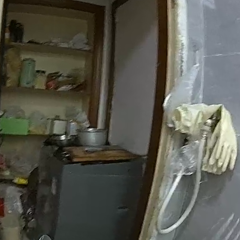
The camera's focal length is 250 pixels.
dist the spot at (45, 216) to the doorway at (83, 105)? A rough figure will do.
Roughly 4 ft in a straight line.
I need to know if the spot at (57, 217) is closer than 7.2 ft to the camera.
Yes.
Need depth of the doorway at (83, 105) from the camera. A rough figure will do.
Around 7 ft.
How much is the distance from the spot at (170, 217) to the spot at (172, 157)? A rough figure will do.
About 1 ft apart.
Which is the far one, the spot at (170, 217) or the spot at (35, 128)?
Probably the spot at (35, 128).
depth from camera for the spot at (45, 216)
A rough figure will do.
Looks like 5 ft.
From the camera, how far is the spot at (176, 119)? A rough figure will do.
3 ft from the camera.
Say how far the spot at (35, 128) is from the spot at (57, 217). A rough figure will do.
That's roughly 3 ft.
